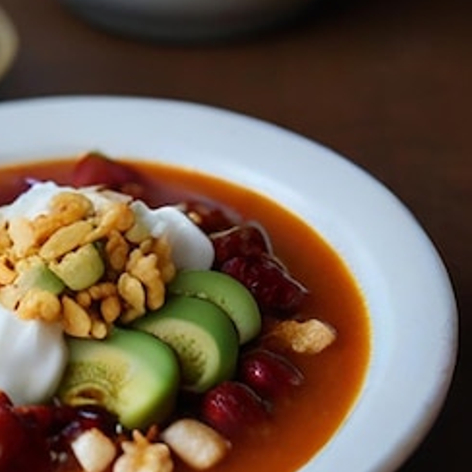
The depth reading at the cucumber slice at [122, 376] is 717 millimeters.
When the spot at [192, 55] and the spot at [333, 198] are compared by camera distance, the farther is the spot at [192, 55].
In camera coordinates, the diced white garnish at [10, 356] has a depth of 715 millimeters.
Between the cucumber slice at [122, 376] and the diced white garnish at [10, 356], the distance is 32 millimeters.
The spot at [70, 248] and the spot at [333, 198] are 100 millimeters apart.
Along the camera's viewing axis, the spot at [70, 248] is 736 millimeters out.
